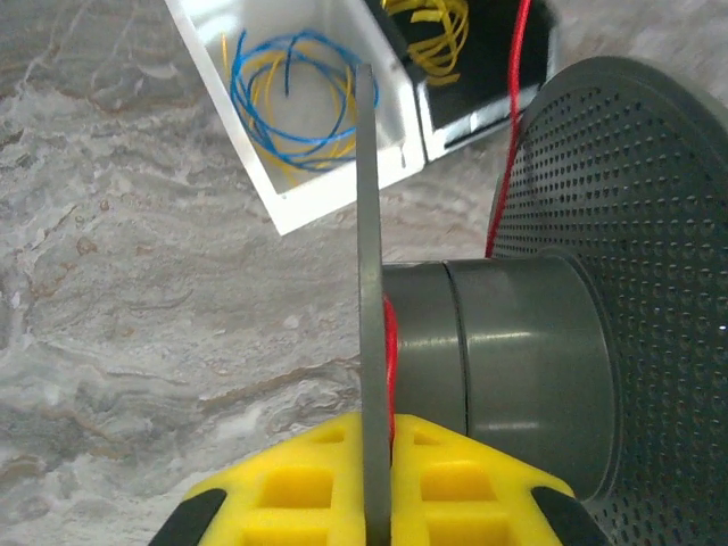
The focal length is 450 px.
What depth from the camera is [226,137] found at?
362 millimetres

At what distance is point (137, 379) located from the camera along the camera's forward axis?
32.4 centimetres

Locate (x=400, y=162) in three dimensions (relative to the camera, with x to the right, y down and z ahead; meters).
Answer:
(0.023, -0.082, 0.329)

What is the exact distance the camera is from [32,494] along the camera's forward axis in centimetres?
30.6

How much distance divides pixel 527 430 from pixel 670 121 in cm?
8.0

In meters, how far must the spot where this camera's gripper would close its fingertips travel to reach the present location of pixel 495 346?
0.044

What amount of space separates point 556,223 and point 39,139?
1.291ft

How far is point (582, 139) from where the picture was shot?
0.423 feet

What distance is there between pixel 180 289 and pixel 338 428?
290 millimetres

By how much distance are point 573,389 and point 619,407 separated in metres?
0.011

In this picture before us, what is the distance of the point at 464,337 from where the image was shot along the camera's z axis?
4.73 inches

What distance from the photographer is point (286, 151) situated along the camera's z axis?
356 mm

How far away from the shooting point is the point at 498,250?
0.200 meters

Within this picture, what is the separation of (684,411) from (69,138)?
0.424 m

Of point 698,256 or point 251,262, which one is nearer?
point 698,256

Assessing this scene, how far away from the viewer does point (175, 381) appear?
1.069ft

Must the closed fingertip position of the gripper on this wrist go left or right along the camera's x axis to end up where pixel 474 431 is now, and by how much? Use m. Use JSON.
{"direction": "right", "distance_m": 0.026}

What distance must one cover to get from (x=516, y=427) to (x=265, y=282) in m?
0.259

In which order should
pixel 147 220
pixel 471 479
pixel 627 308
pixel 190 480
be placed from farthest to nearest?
pixel 147 220, pixel 190 480, pixel 627 308, pixel 471 479

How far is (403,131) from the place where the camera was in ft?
1.041

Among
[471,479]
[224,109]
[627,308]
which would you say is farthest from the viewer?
[224,109]

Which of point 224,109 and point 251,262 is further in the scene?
point 251,262

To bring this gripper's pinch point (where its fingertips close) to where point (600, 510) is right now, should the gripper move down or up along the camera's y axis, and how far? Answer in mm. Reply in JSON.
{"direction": "down", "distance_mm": 30}

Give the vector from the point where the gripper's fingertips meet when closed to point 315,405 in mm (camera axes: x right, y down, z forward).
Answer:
(-41, 63, 238)

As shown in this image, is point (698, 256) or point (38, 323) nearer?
point (698, 256)

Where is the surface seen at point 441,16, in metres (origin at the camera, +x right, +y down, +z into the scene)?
(0.059, -0.209, 0.360)

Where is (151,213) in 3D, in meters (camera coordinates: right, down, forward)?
(-0.170, -0.047, 0.347)
